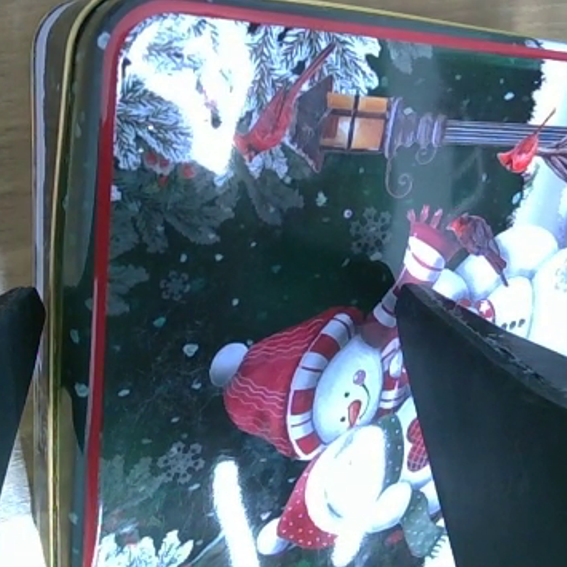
end effector approach offset of the tin located at column 259, row 163	15 millimeters
the tin located at column 259, row 163 horizontal offset from tool tip	right 9 millimeters
